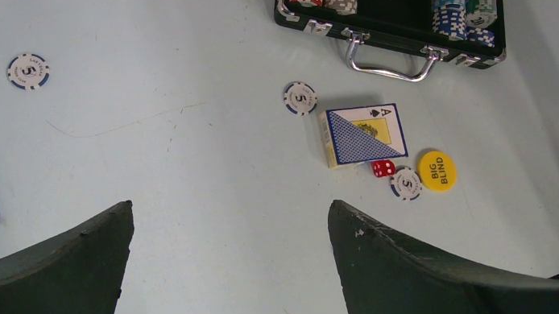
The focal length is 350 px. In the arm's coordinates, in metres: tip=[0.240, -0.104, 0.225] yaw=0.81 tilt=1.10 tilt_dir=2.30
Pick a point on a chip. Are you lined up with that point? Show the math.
Chip: at (300, 98)
Where the gripper would land if it went straight down: (198, 229)
Error right in the image ≈ 0.116 m
Error up in the image ≈ 0.152 m
Image right, in the arm's axes = (cos(yaw), sin(yaw)) = (cos(0.81), sin(0.81)) = (0.689, 0.724)
Image up, in the arm's axes = (-sin(yaw), cos(yaw)) = (-0.724, 0.689)
Move = error right × image right + error up × image up = 0.116 × (0.689, 0.724) + 0.152 × (-0.724, 0.689) = (-0.030, 0.189) m
Goal = tip + move = (0.240, -0.104) + (-0.030, 0.189) = (0.210, 0.085) m
Distance to move = √((-0.030)² + 0.189²) = 0.191 m
Lined up (within 0.02 m)? 0.191 ≥ 0.02, so no
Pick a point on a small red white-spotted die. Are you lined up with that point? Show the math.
Small red white-spotted die: at (383, 167)
Where the gripper would land if it went straight down: (198, 229)
Error right in the image ≈ 0.213 m
Error up in the image ≈ 0.072 m
Image right, in the arm's axes = (cos(yaw), sin(yaw)) = (cos(0.81), sin(0.81)) = (0.689, 0.724)
Image up, in the arm's axes = (-sin(yaw), cos(yaw)) = (-0.724, 0.689)
Move = error right × image right + error up × image up = 0.213 × (0.689, 0.724) + 0.072 × (-0.724, 0.689) = (0.095, 0.204) m
Goal = tip + move = (0.240, -0.104) + (0.095, 0.204) = (0.335, 0.100) m
Distance to move = √(0.095² + 0.204²) = 0.225 m
Lined up (within 0.02 m)? 0.225 ≥ 0.02, so no
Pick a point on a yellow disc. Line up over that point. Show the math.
Yellow disc: at (437, 171)
Where the gripper would land if it went straight down: (198, 229)
Error right in the image ≈ 0.287 m
Error up in the image ≈ 0.069 m
Image right, in the arm's axes = (cos(yaw), sin(yaw)) = (cos(0.81), sin(0.81)) = (0.689, 0.724)
Image up, in the arm's axes = (-sin(yaw), cos(yaw)) = (-0.724, 0.689)
Move = error right × image right + error up × image up = 0.287 × (0.689, 0.724) + 0.069 × (-0.724, 0.689) = (0.148, 0.255) m
Goal = tip + move = (0.240, -0.104) + (0.148, 0.255) = (0.388, 0.151) m
Distance to move = √(0.148² + 0.255²) = 0.295 m
Lined up to begin with (within 0.02 m)? 0.295 ≥ 0.02, so no
